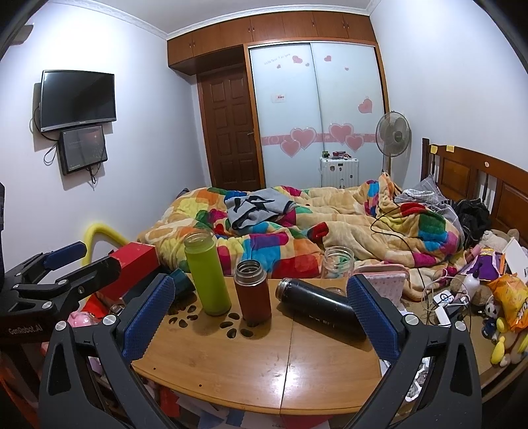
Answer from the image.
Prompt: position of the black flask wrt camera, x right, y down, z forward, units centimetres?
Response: (10.9, 16.3, 33.5)

